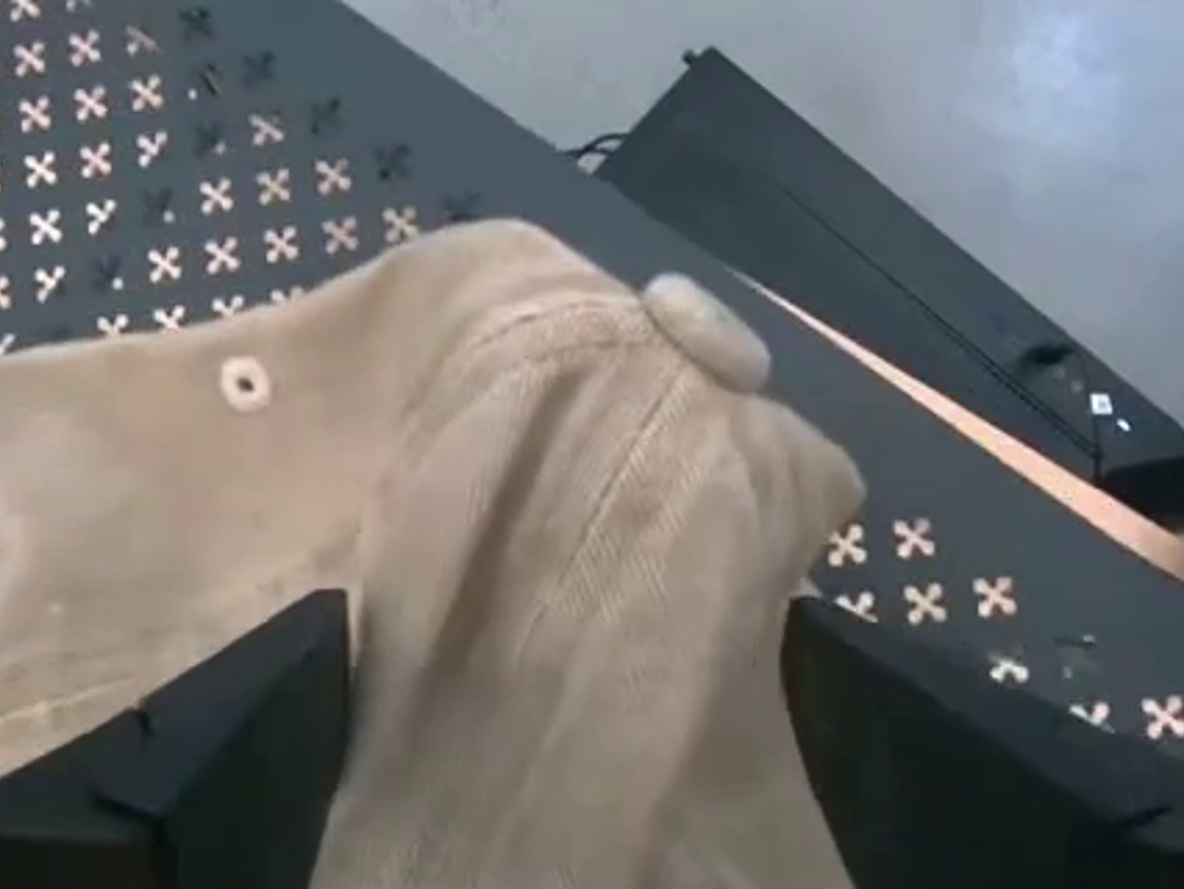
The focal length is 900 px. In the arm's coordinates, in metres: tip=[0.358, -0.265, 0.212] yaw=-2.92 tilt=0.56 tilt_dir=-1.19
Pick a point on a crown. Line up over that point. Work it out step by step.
Crown: pixel (546, 557)
Going straight down, the gripper lands at: (575, 652)
Error right in the image ≈ -0.004 m
Error up in the image ≈ 0.011 m
Image right, in the arm's axes = (cos(yaw), sin(yaw)) = (cos(-2.92), sin(-2.92)) = (-0.976, -0.220)
Image up, in the arm's axes = (-sin(yaw), cos(yaw)) = (0.220, -0.976)
Move = error right · image right + error up · image up = -0.004 · (-0.976, -0.220) + 0.011 · (0.220, -0.976) = (0.006, -0.010) m
New position = tip + move = (0.358, -0.265) + (0.006, -0.010) = (0.364, -0.275) m
Distance to move = √(0.006² + (-0.010)²) = 0.012 m
Lined up to begin with (within 0.02 m)? 0.012 < 0.02, so yes
